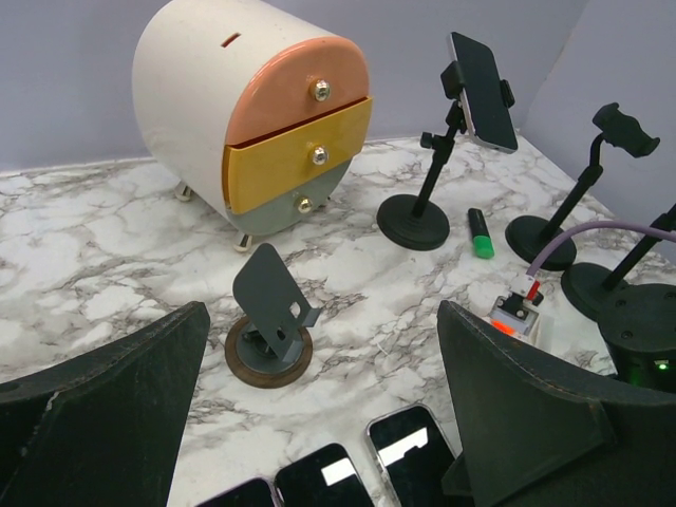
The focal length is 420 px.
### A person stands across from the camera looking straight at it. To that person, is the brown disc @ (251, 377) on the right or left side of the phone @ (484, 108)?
Right

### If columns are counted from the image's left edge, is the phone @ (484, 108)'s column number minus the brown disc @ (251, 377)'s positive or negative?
Positive

